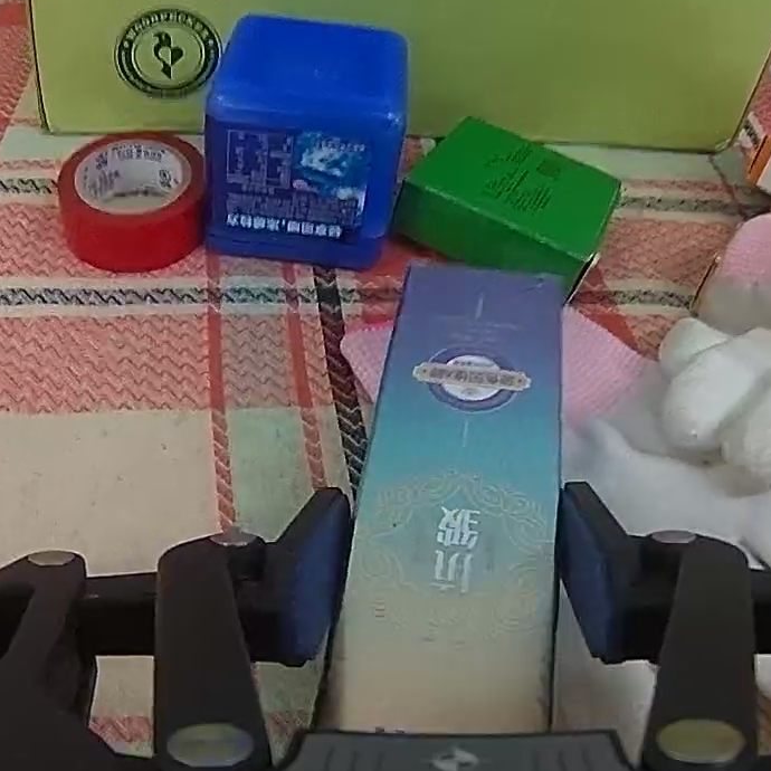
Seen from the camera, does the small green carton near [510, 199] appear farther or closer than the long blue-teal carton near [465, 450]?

farther

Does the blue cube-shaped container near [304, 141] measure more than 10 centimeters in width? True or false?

false

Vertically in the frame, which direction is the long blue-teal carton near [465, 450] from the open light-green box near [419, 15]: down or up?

down

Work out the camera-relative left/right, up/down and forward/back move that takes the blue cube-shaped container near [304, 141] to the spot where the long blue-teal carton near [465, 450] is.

right by 4.1 centimeters, down by 6.8 centimeters and back by 7.4 centimeters

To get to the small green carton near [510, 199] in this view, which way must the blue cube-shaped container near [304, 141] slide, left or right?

right

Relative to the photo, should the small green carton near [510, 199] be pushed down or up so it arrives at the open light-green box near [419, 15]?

up

